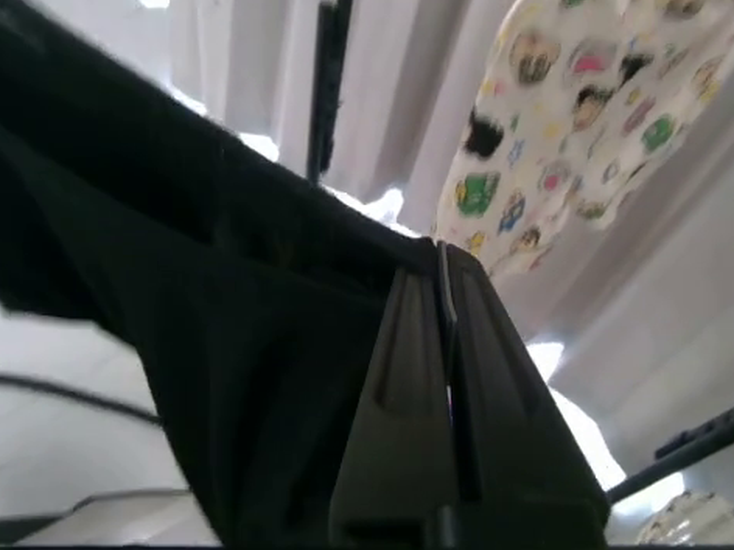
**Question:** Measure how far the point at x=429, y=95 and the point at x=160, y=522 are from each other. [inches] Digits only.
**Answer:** 38.8

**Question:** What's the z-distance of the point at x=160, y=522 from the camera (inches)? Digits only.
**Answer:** 27.6

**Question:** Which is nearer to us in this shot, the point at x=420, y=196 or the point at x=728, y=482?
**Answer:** point at x=728, y=482

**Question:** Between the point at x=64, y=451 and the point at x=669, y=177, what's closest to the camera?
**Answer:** point at x=669, y=177

